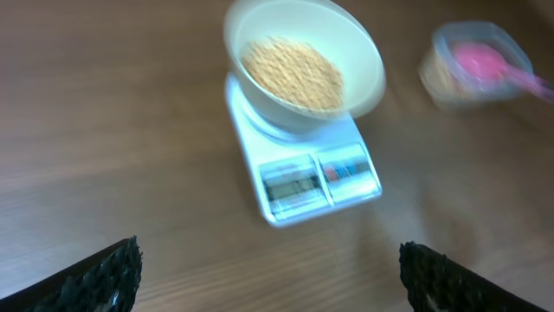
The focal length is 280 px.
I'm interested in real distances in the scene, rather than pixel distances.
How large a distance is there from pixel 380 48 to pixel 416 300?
0.477 metres

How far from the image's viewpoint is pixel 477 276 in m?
0.070

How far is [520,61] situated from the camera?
1.463 feet

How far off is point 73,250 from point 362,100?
0.308 meters

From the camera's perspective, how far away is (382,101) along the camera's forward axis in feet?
1.404

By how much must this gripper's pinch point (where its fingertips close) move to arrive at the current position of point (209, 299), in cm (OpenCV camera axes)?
(-6.3, 9.9, 16.4)

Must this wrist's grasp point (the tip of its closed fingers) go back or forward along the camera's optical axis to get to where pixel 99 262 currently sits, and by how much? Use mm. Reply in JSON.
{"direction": "back", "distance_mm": 21}

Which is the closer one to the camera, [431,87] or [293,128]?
[293,128]

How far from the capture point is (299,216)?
0.991 ft

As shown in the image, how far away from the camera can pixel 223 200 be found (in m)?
0.302

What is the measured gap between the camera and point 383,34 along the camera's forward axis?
50.5cm

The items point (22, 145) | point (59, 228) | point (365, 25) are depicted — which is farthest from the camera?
point (365, 25)

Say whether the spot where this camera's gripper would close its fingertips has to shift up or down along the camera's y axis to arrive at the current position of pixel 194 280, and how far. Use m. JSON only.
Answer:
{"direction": "down", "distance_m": 0.082}

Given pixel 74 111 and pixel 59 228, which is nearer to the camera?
pixel 59 228

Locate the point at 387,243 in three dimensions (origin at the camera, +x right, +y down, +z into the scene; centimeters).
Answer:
(12.8, 10.1, 32.8)

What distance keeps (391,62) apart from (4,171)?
527 millimetres

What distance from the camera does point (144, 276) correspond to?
25.4cm

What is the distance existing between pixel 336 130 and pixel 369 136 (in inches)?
2.67

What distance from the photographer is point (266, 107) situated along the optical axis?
269mm

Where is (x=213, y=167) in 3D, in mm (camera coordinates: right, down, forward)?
(-73, 12, 316)

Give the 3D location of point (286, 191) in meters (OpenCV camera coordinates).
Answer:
(0.009, 0.038, 0.306)

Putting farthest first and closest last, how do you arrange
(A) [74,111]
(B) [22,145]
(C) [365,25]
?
(C) [365,25] → (A) [74,111] → (B) [22,145]

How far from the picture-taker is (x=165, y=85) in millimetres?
347

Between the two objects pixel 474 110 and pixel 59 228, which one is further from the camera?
pixel 474 110

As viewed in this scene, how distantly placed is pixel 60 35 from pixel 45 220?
231mm

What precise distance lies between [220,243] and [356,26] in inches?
11.23

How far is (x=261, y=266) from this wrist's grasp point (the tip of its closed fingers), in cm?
20.4
